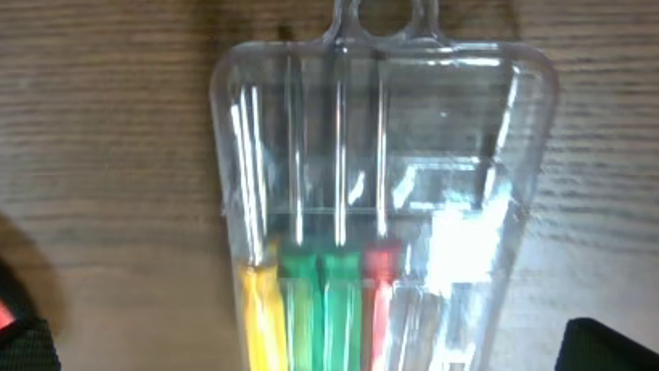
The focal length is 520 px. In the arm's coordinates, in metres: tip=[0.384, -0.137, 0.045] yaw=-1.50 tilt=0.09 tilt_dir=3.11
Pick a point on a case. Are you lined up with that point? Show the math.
Case: at (381, 130)
Where the gripper would land: (306, 186)
Gap right in the image: about 0.019 m
Gap up in the image: about 0.018 m
Image right, in the arm's axes = (cos(yaw), sin(yaw)) = (cos(-1.50), sin(-1.50)) = (0.071, -0.997)
Image up, in the arm's axes = (-sin(yaw), cos(yaw)) = (0.997, 0.071)
Move = gap right * image right + gap up * image up = 0.019 * (0.071, -0.997) + 0.018 * (0.997, 0.071) = (0.019, -0.018) m
Target = tip + move = (0.384, -0.137) + (0.019, -0.018) = (0.403, -0.155) m
Length of the move = sqrt(0.019^2 + (-0.018)^2) = 0.026 m
Lined up (within 0.02 m)? 0.026 >= 0.02, so no
